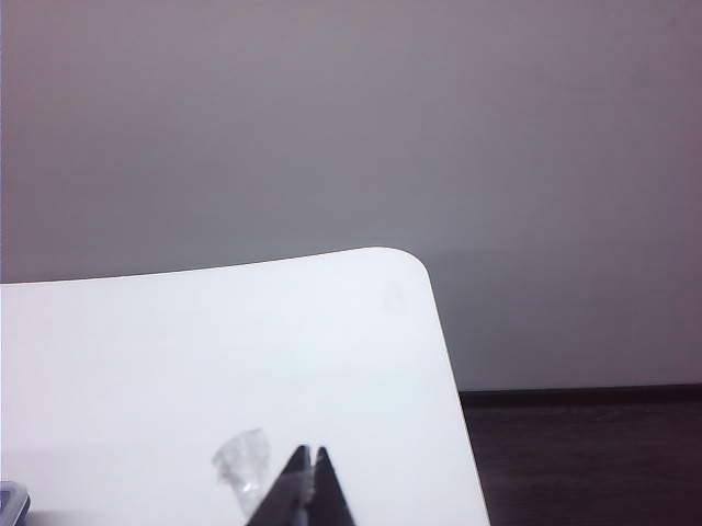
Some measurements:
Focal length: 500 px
How far off is pixel column 519, row 254 from whoever took this picture? Round it.

about 88 centimeters

Distance between pixel column 238, row 333 and pixel column 519, row 254 please
Round it.

about 61 centimeters

Pixel column 313, row 283 vs pixel column 153, row 272, which is nearer the lens?

pixel column 313, row 283

What's the range from the camera to pixel column 1, row 249? Round it.

about 84 centimeters

Of the two, pixel column 366, row 217 and pixel column 238, row 333, which one is farther back?

pixel column 366, row 217

depth from camera for pixel column 81, row 483
Round it.

about 31 centimeters

Please give distance of pixel column 81, row 483 from pixel column 366, row 217. Round it.

about 59 centimeters

